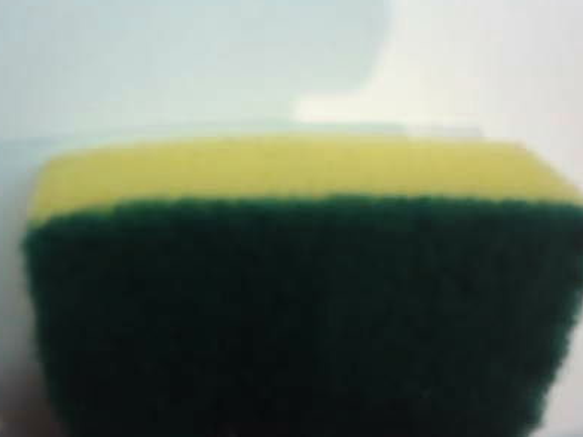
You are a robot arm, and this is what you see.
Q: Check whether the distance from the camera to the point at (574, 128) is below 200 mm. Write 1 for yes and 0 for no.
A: 1
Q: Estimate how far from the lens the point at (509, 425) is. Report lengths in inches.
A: 3.9 in
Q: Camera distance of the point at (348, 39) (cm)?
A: 10.9 cm
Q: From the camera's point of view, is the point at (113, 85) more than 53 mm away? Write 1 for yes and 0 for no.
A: 1
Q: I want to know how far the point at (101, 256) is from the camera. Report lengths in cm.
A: 8.1 cm
